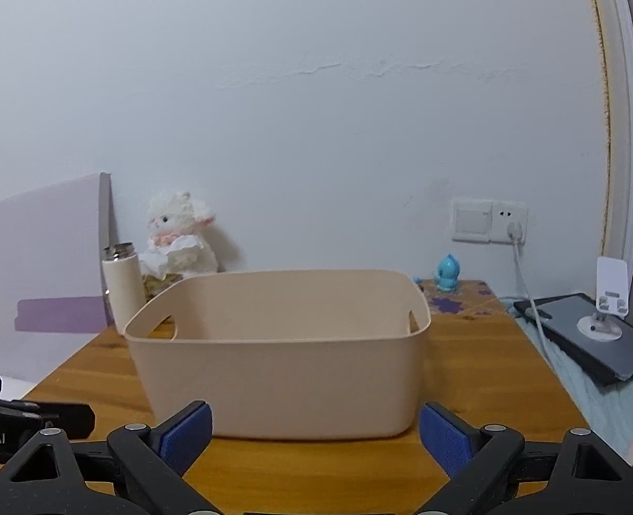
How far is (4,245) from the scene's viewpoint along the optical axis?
84.0cm

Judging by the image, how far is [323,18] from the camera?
2.306 feet

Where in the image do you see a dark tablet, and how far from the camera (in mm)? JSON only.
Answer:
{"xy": [595, 357], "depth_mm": 515}

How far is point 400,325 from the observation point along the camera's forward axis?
0.466 metres

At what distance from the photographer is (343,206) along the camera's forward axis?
0.804m

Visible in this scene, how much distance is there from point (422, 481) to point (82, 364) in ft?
1.671

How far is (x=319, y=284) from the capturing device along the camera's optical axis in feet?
1.626

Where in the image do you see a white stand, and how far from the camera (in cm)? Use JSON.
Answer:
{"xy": [608, 310], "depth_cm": 53.0}

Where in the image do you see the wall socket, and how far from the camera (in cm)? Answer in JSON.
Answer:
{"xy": [514, 224], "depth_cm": 76.3}

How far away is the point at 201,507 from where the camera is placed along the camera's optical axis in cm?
5.5

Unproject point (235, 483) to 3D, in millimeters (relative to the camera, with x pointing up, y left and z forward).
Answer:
(-193, 72, 290)

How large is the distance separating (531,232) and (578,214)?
0.434ft

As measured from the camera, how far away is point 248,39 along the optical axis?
28.74 inches

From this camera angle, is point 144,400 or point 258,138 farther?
point 258,138

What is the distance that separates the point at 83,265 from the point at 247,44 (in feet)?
2.032

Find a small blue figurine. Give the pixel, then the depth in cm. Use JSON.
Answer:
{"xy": [448, 273], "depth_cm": 72.4}

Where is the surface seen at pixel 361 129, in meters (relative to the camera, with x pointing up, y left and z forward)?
(0.262, -0.088, 0.759)

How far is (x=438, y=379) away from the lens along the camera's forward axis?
0.439 m

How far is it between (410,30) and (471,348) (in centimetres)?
62.8

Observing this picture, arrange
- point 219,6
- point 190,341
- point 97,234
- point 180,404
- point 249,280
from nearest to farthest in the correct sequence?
point 190,341
point 180,404
point 249,280
point 219,6
point 97,234

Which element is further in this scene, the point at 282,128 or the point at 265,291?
the point at 282,128
